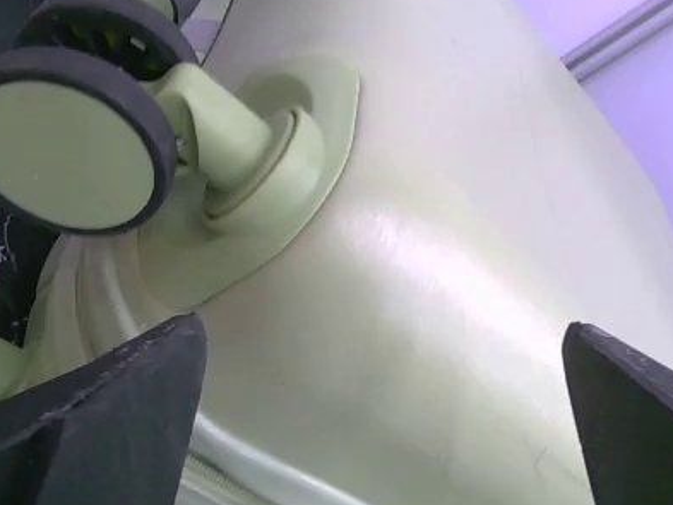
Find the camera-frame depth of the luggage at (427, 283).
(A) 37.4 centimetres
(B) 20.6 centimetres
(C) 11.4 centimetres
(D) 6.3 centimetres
(B)
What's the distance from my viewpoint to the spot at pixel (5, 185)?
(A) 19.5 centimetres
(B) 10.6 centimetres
(A)
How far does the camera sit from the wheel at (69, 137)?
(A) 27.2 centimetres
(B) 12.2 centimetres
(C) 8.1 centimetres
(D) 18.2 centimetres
(D)
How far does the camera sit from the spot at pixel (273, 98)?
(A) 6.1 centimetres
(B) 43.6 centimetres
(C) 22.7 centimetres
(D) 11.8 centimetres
(C)
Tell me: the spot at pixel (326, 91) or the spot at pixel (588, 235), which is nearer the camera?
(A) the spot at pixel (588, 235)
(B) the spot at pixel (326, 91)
(B)
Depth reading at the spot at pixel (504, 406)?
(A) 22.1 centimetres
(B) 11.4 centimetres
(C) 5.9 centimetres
(A)
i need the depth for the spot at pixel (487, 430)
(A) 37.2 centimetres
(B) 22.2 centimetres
(B)
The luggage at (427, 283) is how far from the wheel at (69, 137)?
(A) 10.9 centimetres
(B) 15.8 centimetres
(A)
